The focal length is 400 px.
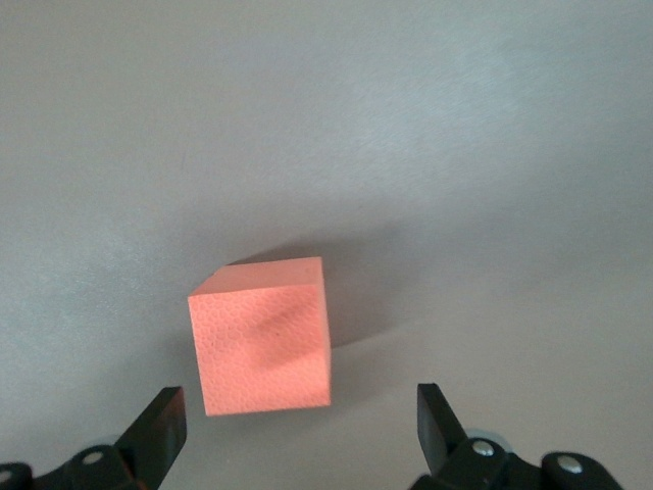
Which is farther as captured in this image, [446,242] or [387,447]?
[387,447]

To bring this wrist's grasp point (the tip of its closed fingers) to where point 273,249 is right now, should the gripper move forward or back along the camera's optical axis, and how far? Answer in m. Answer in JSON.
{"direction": "forward", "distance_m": 0.069}

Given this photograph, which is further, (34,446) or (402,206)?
(34,446)

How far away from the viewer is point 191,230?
0.758 ft

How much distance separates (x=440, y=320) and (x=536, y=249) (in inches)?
2.73

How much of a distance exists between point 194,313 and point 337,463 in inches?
5.94

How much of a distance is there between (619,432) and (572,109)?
0.202m

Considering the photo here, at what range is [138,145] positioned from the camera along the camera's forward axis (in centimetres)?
22.3

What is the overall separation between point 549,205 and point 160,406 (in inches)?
8.66

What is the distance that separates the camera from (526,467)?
0.341 feet

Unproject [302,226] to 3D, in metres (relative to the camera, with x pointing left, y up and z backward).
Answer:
(0.015, 0.012, -0.230)

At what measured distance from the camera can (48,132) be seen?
0.730 feet

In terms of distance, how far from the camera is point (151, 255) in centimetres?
23.3

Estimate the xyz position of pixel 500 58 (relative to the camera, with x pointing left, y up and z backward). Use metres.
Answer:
(-0.093, 0.102, -0.213)

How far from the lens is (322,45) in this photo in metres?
0.214

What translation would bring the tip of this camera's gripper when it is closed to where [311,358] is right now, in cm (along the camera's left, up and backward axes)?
(-0.3, 1.0, -1.3)

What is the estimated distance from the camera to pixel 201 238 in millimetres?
232

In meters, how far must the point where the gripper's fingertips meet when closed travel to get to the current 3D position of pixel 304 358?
0.016

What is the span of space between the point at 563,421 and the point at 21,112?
0.372 m

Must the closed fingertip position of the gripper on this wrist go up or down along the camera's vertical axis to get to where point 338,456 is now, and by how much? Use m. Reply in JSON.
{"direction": "down", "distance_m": 0.075}

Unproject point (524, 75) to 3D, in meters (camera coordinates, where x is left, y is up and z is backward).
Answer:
(-0.107, 0.094, -0.215)

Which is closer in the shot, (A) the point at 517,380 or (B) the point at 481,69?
(B) the point at 481,69

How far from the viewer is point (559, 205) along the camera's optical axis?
226 millimetres

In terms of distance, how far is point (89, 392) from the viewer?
0.247m

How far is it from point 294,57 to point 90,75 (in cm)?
11.4
